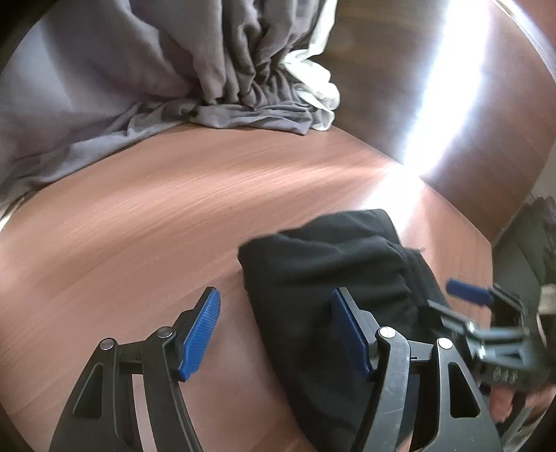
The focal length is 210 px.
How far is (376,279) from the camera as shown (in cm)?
13.8

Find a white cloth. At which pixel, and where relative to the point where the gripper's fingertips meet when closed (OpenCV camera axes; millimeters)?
[320,87], offset (95, -344, 232)

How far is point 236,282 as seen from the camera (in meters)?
0.16

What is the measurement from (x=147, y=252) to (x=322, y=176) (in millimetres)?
235

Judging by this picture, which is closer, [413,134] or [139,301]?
[139,301]

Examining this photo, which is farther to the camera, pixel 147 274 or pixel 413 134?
pixel 413 134

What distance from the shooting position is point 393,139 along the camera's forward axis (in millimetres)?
371

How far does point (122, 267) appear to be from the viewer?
15.1 cm

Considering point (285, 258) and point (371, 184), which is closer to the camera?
point (285, 258)

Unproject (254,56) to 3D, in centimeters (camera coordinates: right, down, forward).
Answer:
(-3.5, -31.5, 27.8)

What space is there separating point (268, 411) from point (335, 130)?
0.51 metres

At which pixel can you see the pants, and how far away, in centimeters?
[330,278], 13.4 centimeters

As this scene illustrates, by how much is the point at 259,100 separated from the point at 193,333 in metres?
0.40

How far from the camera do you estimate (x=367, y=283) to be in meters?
0.14

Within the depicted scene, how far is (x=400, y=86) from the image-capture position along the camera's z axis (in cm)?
29.0

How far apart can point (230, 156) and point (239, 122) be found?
11.1cm

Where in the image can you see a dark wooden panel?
[452,104]

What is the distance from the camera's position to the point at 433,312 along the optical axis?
116 mm

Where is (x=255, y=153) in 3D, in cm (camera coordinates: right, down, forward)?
(-2.8, -12.0, 29.8)

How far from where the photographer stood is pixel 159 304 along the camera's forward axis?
0.14m
